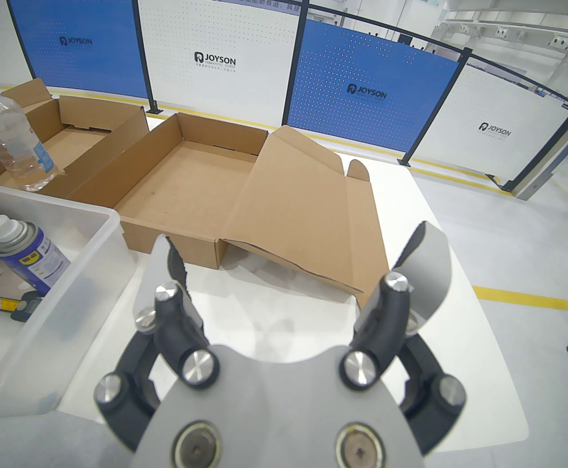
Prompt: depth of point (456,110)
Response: approximately 203 centimeters

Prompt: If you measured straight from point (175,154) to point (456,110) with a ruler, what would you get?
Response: approximately 272 centimeters

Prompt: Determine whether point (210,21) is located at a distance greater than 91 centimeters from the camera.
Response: yes

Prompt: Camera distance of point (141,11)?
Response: approximately 174 centimeters

